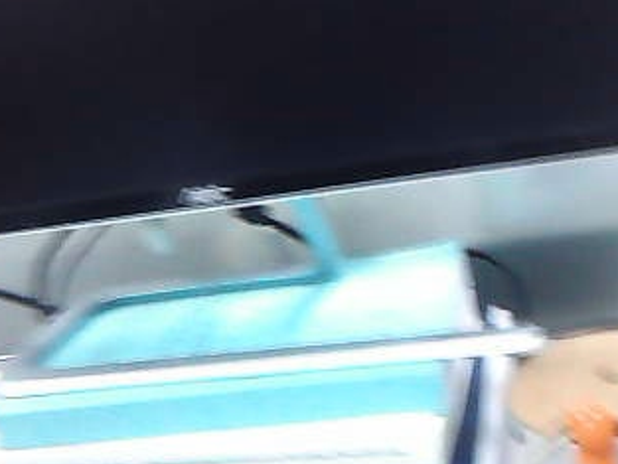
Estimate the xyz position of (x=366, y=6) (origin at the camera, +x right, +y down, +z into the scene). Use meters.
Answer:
(0.029, -0.116, 0.458)

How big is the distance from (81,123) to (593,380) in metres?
0.307

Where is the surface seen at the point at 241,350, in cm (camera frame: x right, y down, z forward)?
(-3.8, 6.7, 51.5)

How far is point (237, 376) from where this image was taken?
19.12 inches

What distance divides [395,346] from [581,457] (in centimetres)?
11.7

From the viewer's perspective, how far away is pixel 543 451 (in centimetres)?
41.9

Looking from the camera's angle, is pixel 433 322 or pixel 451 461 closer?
pixel 451 461

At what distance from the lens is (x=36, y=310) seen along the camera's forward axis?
738 mm

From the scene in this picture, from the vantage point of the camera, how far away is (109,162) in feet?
1.687

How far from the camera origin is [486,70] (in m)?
0.456

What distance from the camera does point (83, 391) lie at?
50.9 cm

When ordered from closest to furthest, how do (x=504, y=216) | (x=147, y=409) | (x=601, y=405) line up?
(x=601, y=405)
(x=147, y=409)
(x=504, y=216)

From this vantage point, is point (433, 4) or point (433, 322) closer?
point (433, 4)

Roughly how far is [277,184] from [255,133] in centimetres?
3.1

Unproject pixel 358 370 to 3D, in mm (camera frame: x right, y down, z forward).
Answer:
(26, 72, 467)

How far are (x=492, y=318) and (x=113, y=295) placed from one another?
263 mm

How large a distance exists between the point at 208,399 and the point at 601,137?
9.75 inches

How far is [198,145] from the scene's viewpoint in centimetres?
50.0

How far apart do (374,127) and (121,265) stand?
0.278 metres

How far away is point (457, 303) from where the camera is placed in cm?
53.3

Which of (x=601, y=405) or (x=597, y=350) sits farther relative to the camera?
(x=597, y=350)

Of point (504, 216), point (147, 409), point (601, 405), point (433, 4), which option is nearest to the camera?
point (601, 405)

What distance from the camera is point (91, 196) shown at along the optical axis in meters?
0.523
